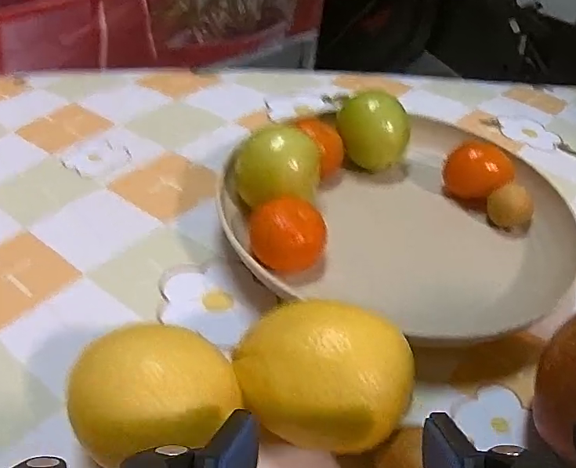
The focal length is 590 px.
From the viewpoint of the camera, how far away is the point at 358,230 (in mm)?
316

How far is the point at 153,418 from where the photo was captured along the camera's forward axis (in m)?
0.169

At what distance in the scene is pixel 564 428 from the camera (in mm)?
185

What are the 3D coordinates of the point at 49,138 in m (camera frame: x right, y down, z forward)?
(-0.164, -0.068, 0.378)

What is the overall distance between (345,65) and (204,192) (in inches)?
48.21

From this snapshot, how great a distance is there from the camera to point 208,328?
259 millimetres

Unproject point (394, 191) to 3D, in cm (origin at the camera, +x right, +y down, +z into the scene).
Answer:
(6.3, -2.6, 34.7)

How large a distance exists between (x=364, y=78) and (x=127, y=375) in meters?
0.388

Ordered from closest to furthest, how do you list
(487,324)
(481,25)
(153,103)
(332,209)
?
(487,324), (332,209), (153,103), (481,25)

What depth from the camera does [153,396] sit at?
0.565ft

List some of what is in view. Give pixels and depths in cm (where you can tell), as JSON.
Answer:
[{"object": "small brown fruit", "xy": [404, 466], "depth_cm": 18.8}, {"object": "plate", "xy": [428, 333]}]

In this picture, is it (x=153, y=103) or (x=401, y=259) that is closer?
(x=401, y=259)

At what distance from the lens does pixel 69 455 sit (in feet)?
0.661

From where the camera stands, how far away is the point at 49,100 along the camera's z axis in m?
0.423

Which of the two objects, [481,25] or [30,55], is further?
[481,25]

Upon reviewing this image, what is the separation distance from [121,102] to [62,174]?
0.334 ft

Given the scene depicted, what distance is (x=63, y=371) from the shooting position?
9.18 inches

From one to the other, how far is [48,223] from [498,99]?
0.386 meters
